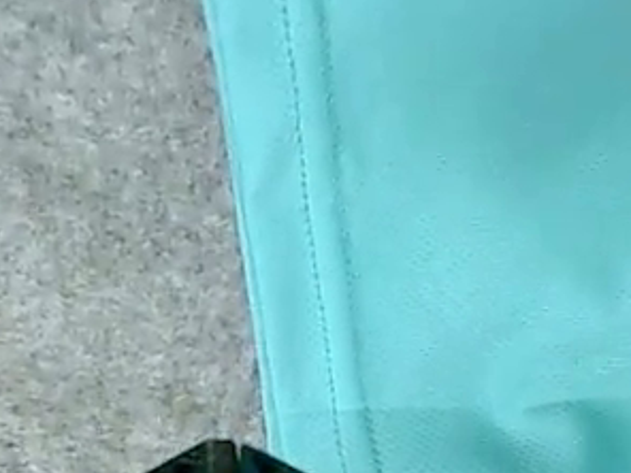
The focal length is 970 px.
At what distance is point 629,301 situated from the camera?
0.204 meters

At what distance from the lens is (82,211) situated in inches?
7.72

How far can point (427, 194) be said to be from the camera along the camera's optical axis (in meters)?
0.196

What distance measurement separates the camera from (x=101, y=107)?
0.623 feet

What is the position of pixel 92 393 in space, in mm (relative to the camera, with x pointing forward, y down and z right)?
(209, 34, -49)

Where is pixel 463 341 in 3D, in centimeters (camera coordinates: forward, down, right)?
(20.7, 2.3, 3.2)

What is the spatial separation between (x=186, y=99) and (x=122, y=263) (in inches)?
1.45

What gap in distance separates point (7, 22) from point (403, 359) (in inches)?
4.11

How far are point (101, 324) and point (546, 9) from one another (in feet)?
0.356

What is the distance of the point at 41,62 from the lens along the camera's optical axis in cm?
18.7

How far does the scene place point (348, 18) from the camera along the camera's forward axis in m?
0.185

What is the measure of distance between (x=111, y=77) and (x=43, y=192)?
0.027m

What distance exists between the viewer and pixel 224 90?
189 mm

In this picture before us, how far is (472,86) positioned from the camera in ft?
0.622

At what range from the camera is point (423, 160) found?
0.194 metres

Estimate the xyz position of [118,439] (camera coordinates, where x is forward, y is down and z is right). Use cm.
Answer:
(21.3, 4.5, -4.4)

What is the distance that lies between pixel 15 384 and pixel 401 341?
85 mm
